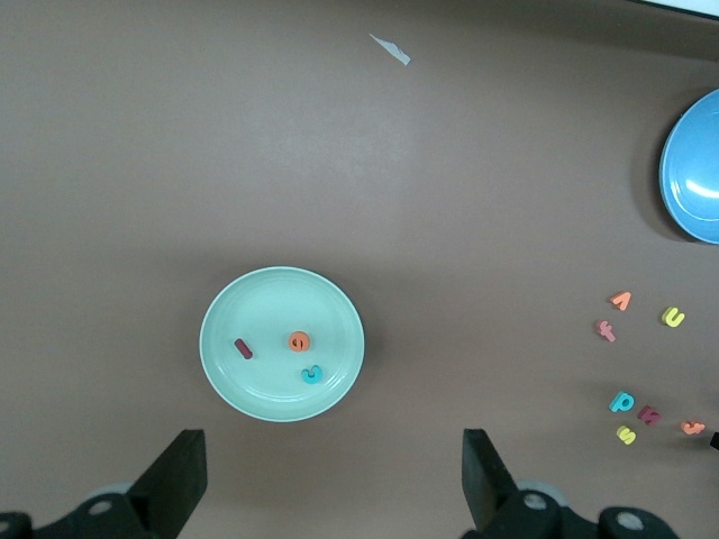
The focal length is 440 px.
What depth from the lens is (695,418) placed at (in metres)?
0.632

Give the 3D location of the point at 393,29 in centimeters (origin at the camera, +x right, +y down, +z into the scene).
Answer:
(3.5, -28.2, 49.9)

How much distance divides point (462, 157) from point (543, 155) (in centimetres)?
10.4

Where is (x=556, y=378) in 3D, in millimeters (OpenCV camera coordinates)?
(268, 145, 599)

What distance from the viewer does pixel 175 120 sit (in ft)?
1.626

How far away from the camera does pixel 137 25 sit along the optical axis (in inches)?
18.67

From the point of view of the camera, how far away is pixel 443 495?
61.5 centimetres

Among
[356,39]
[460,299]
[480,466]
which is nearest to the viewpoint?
[480,466]

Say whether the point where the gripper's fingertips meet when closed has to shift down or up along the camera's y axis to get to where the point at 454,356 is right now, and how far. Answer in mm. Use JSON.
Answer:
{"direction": "down", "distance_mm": 47}

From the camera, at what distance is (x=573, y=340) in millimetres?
592

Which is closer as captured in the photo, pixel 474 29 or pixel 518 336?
pixel 474 29

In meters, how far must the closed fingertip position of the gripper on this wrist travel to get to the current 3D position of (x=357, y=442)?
0.456

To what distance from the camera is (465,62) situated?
20.20 inches

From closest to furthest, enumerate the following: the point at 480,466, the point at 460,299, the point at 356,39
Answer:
the point at 480,466, the point at 356,39, the point at 460,299

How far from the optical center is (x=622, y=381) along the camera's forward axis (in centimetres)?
60.9

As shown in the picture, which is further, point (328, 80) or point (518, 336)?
point (518, 336)

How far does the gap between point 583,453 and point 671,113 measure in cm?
47.4

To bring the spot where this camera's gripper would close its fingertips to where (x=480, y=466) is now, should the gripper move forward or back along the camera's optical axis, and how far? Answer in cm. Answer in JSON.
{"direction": "back", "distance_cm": 3.9}

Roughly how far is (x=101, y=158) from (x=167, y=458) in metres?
0.479

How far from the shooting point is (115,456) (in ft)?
1.839

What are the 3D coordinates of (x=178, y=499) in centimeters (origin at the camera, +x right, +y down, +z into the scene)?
(-5.5, 6.7, 12.8)

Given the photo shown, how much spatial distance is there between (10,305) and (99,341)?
10.7cm

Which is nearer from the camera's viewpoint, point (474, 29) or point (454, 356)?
point (474, 29)

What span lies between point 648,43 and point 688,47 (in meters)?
0.052

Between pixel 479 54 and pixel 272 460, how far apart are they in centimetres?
57.8

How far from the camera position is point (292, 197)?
52.3cm

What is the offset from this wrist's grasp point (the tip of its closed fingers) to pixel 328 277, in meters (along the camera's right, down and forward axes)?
(-0.033, -0.058, 0.381)
